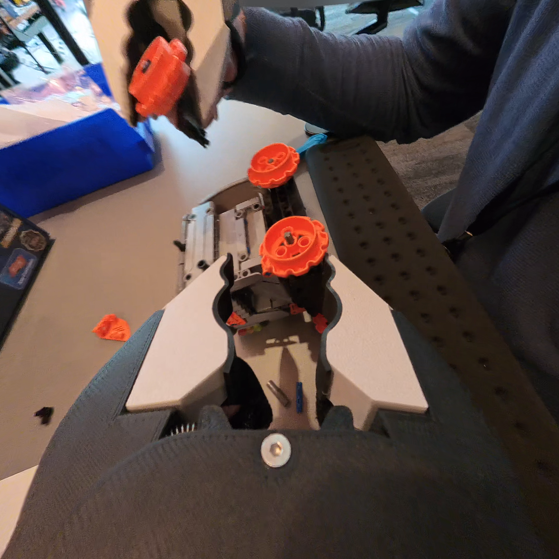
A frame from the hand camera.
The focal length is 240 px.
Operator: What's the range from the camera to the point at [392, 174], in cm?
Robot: 30.0
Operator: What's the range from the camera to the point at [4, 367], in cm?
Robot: 27.7
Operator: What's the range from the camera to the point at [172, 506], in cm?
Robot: 4.1
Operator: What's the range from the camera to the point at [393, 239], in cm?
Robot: 25.3
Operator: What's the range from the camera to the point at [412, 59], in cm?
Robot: 29.3
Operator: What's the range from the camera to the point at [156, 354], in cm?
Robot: 7.4
